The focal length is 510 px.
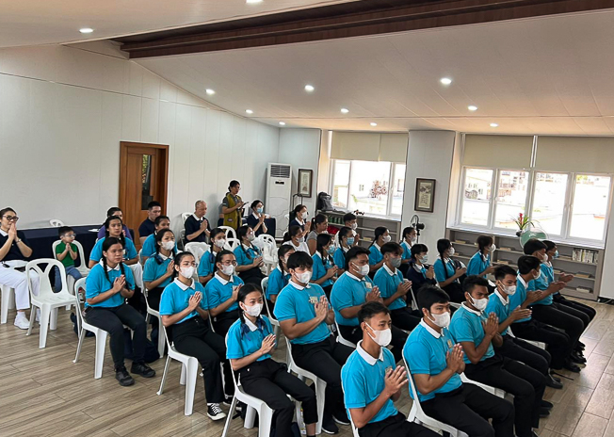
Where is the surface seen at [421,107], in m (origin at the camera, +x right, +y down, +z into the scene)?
(1.89, -1.83, 8.39)

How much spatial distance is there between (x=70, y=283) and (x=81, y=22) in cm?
311

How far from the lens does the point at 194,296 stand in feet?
13.1

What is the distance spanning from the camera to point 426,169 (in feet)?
34.9

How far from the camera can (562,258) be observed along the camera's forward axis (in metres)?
9.30

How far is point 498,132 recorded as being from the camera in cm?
990

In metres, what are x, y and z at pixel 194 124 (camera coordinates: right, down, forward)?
(-2.39, -1.99, 10.78)

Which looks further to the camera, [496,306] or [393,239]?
[393,239]

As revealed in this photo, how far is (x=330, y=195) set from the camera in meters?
12.8

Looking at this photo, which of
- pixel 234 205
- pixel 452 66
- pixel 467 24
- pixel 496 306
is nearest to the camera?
pixel 496 306

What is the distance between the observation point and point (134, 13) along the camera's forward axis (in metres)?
4.22

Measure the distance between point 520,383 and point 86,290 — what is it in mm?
3699

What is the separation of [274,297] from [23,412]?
7.41ft

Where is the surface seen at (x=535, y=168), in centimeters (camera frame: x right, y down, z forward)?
(445, -98, 988)

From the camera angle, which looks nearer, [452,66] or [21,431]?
[21,431]

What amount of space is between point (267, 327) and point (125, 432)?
4.17 ft

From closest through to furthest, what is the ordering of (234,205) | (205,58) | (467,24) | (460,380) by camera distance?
(460,380)
(467,24)
(205,58)
(234,205)

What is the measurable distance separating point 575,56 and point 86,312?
553 centimetres

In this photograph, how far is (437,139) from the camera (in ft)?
34.3

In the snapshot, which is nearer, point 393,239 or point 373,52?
point 373,52

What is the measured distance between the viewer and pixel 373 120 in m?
10.1

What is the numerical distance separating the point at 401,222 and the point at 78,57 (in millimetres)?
7016

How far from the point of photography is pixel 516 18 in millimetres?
4911
